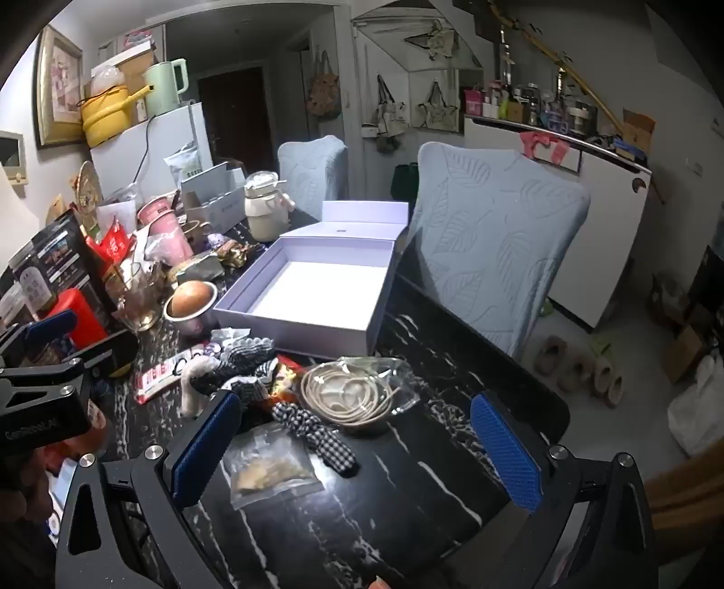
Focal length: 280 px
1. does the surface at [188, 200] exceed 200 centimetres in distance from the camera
no
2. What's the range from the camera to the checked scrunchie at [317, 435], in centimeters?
23.9 centimetres
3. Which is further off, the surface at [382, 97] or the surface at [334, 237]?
the surface at [382, 97]
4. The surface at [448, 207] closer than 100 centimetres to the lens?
yes
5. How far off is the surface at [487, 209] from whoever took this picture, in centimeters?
54.3 centimetres
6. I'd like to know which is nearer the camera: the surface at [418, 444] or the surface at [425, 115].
the surface at [418, 444]
